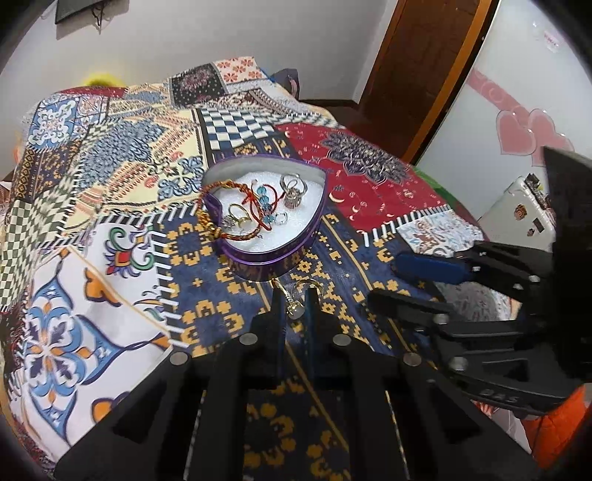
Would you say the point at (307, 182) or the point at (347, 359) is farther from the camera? point at (307, 182)
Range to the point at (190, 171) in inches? 8.1
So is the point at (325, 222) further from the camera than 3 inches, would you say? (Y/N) Y
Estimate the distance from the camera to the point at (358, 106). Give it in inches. 73.1
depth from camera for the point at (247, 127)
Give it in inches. 10.4
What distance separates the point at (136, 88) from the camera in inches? 16.5
